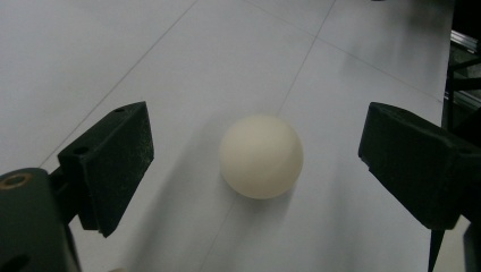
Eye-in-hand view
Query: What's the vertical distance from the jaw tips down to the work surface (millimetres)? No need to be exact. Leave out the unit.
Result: 35
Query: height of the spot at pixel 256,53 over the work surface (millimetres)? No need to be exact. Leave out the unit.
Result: 0
